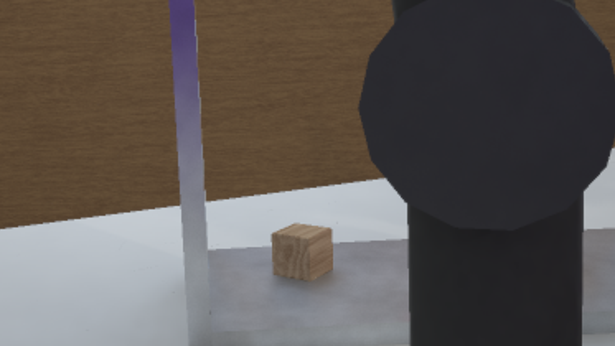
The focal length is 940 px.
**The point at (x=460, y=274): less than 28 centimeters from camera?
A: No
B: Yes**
A

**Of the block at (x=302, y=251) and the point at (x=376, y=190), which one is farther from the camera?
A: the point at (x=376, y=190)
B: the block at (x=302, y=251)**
A

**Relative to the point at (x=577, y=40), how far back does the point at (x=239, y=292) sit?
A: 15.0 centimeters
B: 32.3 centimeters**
B

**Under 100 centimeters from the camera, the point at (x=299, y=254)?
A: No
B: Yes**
B

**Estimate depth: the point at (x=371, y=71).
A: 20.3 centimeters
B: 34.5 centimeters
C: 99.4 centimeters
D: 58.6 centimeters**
B

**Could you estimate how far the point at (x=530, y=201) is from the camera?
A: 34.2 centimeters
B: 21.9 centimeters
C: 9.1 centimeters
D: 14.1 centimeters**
A

